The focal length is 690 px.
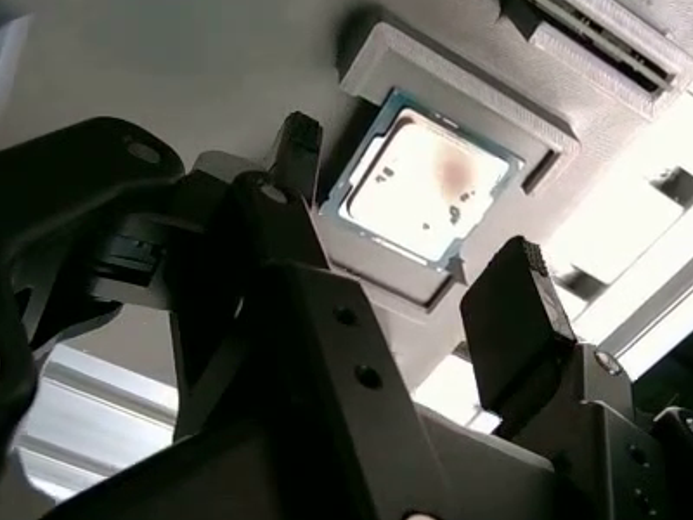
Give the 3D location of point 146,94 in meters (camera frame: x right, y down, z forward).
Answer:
(-0.048, -0.040, 0.169)

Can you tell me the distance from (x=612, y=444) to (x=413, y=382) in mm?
129

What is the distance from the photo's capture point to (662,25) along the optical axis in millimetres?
160

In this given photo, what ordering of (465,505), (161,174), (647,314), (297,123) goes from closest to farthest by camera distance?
(465,505) → (161,174) → (297,123) → (647,314)

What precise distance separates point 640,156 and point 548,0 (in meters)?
0.071

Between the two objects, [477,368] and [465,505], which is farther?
[477,368]

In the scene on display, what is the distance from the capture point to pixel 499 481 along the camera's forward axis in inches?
3.42

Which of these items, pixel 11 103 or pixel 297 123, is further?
pixel 11 103

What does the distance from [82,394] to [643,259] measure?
7.44 inches

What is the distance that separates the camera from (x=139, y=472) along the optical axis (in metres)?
0.068

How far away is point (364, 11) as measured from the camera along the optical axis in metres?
0.158

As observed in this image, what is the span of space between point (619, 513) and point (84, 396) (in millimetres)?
198

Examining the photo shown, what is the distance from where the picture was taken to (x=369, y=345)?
0.088 m

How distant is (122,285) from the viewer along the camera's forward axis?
105 millimetres

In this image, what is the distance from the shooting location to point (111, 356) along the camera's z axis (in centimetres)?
21.6

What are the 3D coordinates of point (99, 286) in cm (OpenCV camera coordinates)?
(-3.7, 0.4, 10.3)

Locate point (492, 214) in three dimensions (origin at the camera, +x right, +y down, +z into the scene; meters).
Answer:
(0.039, -0.012, 0.185)

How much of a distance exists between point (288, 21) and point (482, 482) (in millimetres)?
115

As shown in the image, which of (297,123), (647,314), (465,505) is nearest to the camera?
(465,505)

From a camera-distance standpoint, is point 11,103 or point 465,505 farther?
point 11,103

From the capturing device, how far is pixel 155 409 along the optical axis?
241mm

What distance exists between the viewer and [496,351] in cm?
14.2
